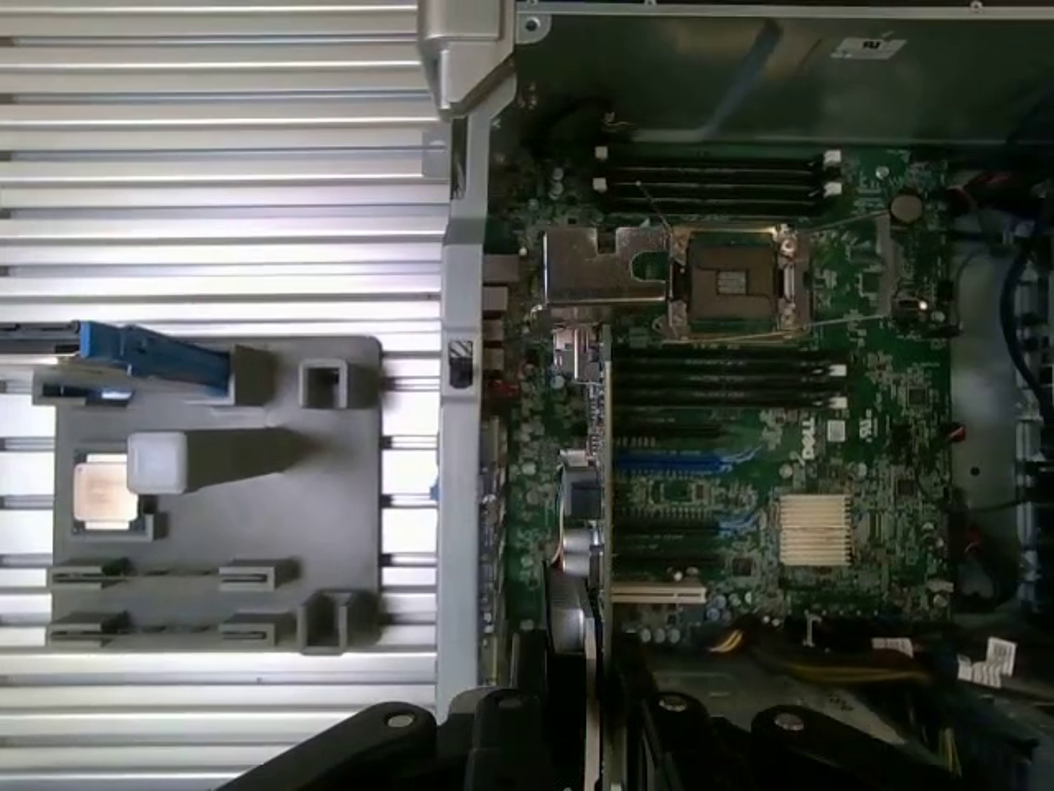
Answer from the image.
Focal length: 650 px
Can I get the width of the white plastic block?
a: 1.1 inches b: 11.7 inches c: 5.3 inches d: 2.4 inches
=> a
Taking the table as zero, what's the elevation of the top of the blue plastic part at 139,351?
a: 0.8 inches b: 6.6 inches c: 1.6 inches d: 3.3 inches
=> b
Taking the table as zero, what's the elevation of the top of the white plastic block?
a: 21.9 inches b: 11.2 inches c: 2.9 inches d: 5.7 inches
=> d
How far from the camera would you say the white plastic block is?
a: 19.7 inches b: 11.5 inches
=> b
